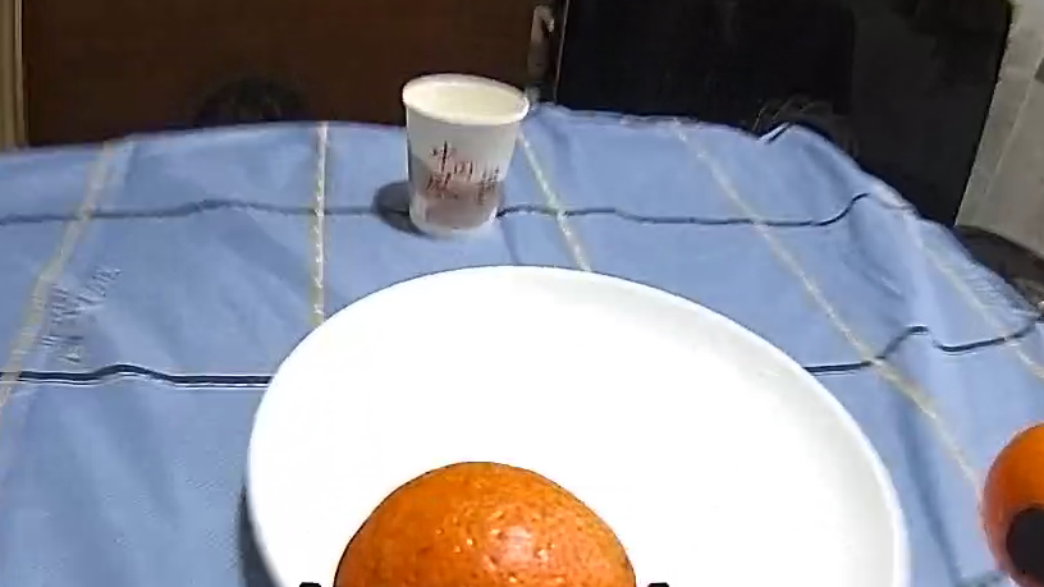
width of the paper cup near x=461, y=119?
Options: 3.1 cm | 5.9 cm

5.9 cm

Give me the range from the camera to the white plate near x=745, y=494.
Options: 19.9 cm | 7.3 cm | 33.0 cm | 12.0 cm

33.0 cm

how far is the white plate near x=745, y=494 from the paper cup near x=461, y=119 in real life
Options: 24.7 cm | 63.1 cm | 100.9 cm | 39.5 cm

24.7 cm

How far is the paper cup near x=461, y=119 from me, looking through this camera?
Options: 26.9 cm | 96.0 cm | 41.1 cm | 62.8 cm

41.1 cm

